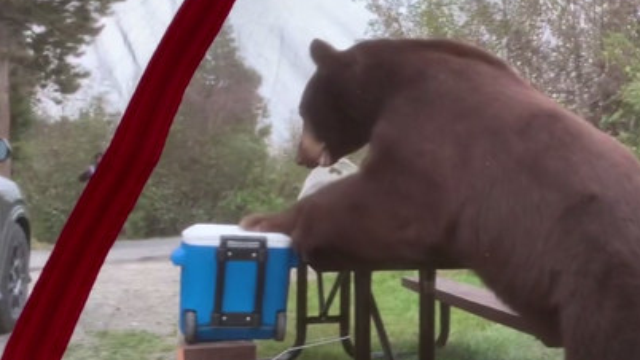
Please give distance of the blue cooler lid @ (228,230) from the blue cooler @ (233,282).

0.17 meters.

To pick up the blue cooler @ (233,282), how wide is it across?

0.37 meters.

Find the distance between the blue cooler lid @ (228,230) and the camera.

4.93 meters.

